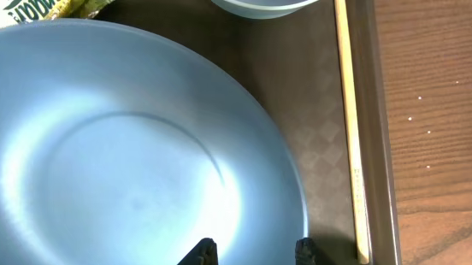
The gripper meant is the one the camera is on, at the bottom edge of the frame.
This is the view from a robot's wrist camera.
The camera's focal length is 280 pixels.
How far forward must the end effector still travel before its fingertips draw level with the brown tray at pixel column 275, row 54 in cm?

~12.7 cm

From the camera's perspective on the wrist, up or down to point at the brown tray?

Up

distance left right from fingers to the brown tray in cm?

Right 1.5 cm

